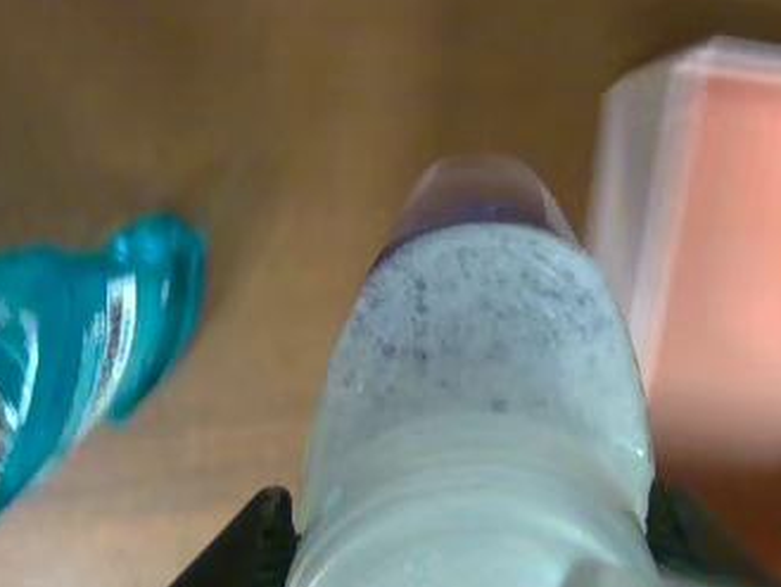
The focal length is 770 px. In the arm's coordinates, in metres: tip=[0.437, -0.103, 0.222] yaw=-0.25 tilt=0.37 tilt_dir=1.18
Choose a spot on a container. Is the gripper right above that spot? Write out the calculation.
Container: at (635, 205)
Spot straight below the gripper: (475, 529)
Gap right in the image ≈ 0.066 m
Gap up in the image ≈ 0.036 m
Image right, in the arm's axes = (cos(yaw), sin(yaw)) = (cos(-0.25), sin(-0.25)) = (0.969, -0.247)
Image up, in the arm's axes = (-sin(yaw), cos(yaw)) = (0.247, 0.969)
Move = gap right × image right + gap up × image up = 0.066 × (0.969, -0.247) + 0.036 × (0.247, 0.969) = (0.073, 0.019) m
New position = tip + move = (0.437, -0.103) + (0.073, 0.019) = (0.510, -0.084) m
Length of the move = √(0.073² + 0.019²) = 0.075 m
Lined up (within 0.02 m)? 0.075 ≥ 0.02, so no
